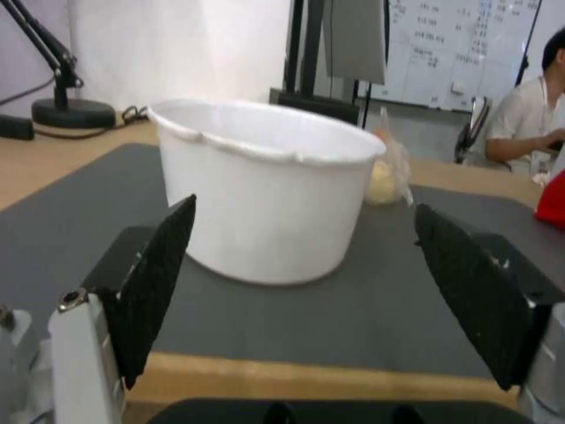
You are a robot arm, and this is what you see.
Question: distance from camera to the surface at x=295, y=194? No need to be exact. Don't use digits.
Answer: twenty-two centimetres

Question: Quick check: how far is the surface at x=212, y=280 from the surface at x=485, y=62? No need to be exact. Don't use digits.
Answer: three hundred fifty-one centimetres

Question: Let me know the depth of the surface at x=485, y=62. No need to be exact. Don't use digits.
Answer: two hundred eighty-one centimetres

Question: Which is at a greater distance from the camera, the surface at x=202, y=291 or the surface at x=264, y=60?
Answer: the surface at x=264, y=60

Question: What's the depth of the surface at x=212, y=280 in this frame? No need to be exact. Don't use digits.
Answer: twenty-five centimetres

